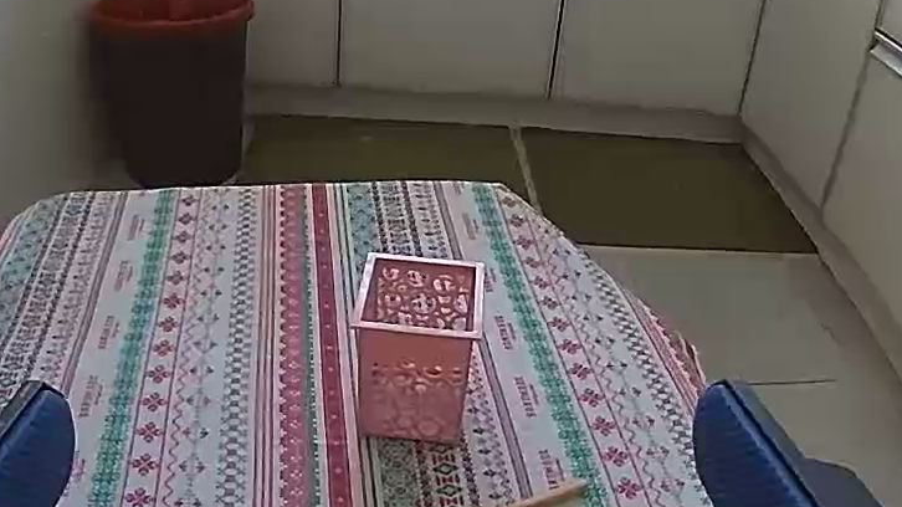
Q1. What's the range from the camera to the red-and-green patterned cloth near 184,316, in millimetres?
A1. Its depth is about 592 mm.

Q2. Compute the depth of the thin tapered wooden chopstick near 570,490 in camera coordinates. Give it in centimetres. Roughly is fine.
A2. 45 cm.

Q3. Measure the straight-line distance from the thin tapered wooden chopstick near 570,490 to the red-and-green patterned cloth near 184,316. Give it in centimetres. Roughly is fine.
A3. Looks like 32 cm.

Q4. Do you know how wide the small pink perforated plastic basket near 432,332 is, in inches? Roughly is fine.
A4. Something like 3 in.

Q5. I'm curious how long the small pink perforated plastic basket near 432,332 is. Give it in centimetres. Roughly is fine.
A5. Somewhere around 12 cm.

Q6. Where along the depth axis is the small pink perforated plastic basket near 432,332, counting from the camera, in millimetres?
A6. Estimated at 441 mm.

